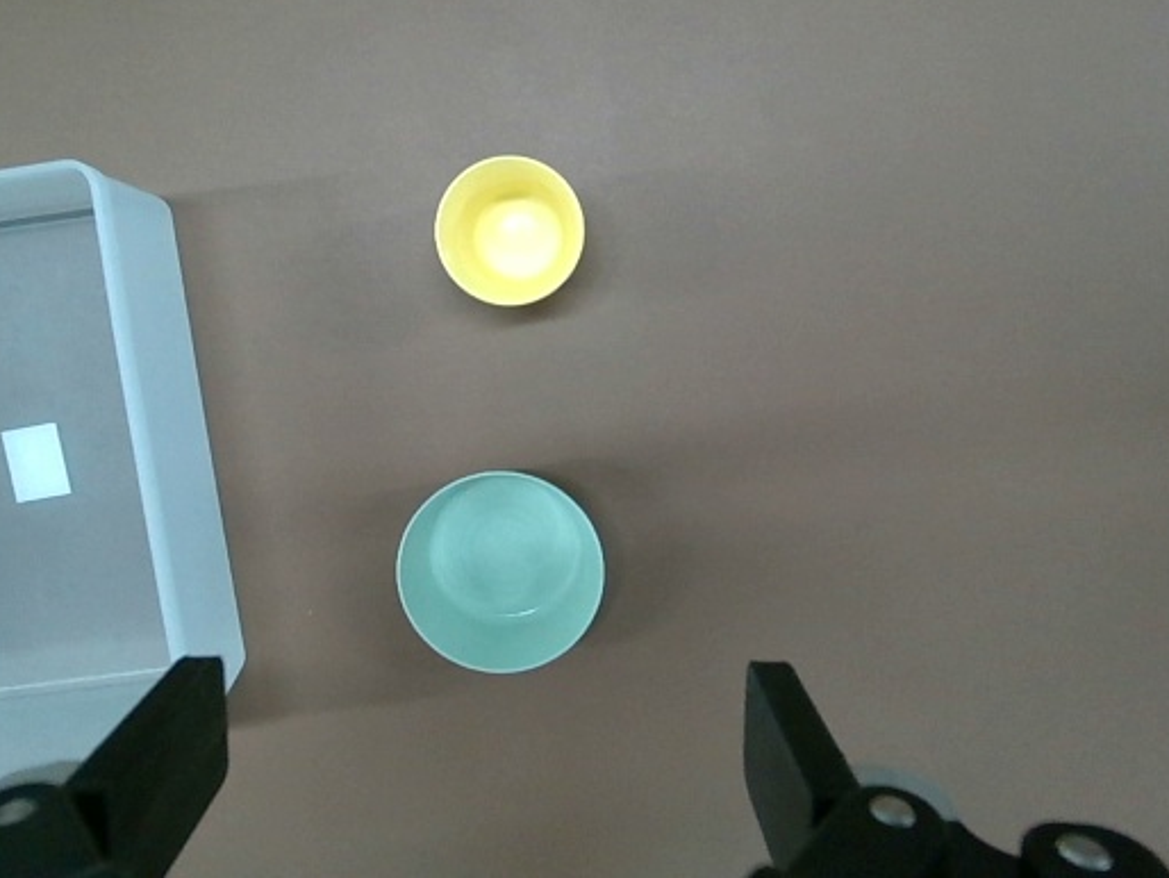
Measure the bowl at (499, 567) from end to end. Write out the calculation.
Real size ≈ 12.3 cm
Edges: (396, 573), (606, 573)
Size in the image = 606 − 396 = 210 px
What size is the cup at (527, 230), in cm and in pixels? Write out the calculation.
Real size ≈ 8.1 cm
Edges: (435, 230), (583, 230)
Size in the image = 583 − 435 = 148 px
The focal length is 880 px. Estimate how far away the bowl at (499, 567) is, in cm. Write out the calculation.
Distance = focal length × real size / size in the image = 880 × 12.3 / 210 = 51.5 cm
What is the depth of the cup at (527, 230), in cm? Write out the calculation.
Distance = focal length × real size / size in the image = 880 × 8.1 / 148 = 48.2 cm
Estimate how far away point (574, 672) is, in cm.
55.1
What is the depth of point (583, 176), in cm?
52.0
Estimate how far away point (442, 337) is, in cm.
53.3
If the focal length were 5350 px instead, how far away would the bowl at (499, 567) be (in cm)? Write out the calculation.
Distance = focal length × real size / size in the image = 5350 × 12.3 / 210 = 313.4 cm
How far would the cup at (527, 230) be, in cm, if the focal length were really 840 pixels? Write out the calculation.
Distance = focal length × real size / size in the image = 840 × 8.1 / 148 = 46.0 cm
